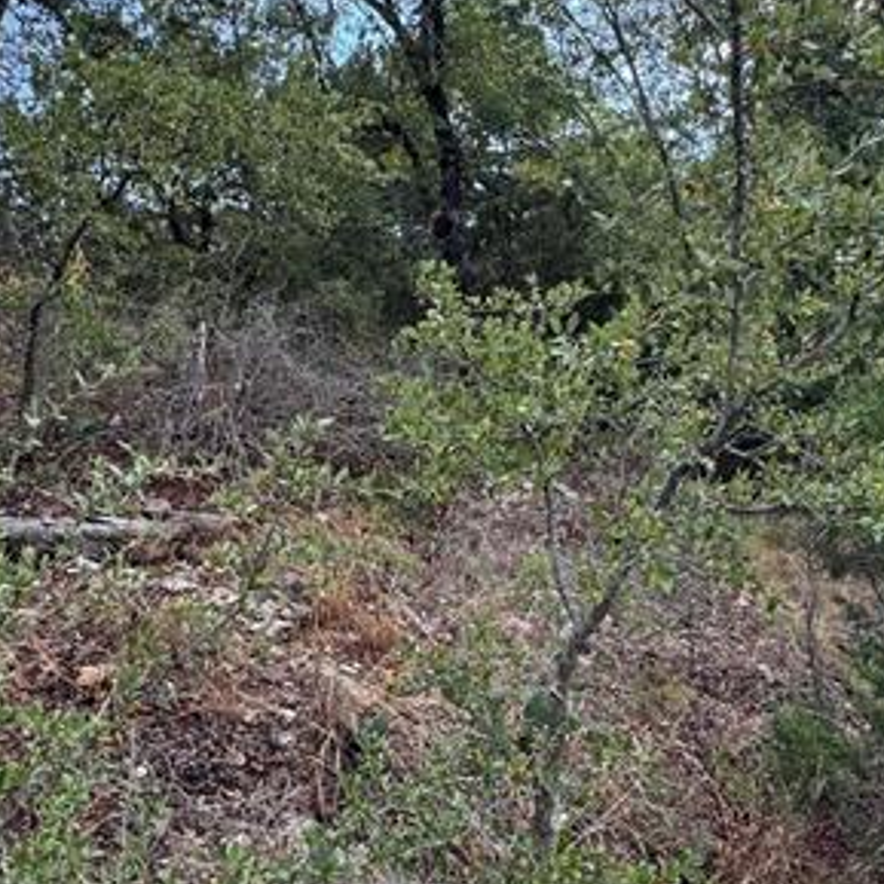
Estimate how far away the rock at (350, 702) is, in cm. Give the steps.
Edge pixels: (341, 665), (341, 739)
Physical size: about 21.5 cm
Size in pixels = 739 - 665 = 74 px
Focal length: about 930 px
Distance from the camera = focal length * physical size / size in pixels = 930 * 21.5 / 74 = 270.2 cm
